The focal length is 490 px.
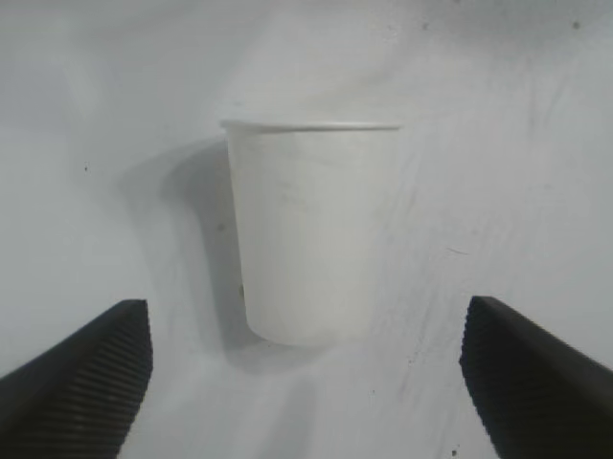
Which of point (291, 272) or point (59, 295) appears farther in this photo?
point (59, 295)

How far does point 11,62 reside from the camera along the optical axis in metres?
0.209

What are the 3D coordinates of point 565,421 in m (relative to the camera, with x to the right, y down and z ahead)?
(0.041, 0.033, 0.081)

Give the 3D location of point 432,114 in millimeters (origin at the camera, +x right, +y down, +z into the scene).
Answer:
(54, -46, 225)

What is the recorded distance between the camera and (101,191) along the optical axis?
21.3 cm

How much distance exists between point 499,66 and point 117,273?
0.636ft

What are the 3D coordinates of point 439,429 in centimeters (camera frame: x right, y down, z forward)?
(5.9, 9.9, 23.0)

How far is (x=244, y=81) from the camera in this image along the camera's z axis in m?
0.217

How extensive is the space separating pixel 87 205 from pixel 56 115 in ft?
0.131

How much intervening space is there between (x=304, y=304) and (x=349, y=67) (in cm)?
11.1

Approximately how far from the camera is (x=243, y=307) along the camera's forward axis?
22.0 cm

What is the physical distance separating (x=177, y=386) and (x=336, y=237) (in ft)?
0.362

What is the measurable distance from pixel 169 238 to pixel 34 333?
0.227 feet

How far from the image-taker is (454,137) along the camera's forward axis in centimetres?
22.6

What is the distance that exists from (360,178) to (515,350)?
0.258 feet

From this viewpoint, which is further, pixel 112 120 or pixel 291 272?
pixel 112 120

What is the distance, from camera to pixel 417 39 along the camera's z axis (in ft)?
0.731

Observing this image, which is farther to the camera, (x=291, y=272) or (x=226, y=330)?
(x=226, y=330)

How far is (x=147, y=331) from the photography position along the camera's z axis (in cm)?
12.1

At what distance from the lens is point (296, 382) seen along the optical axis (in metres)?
0.224

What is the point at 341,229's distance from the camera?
16.5cm
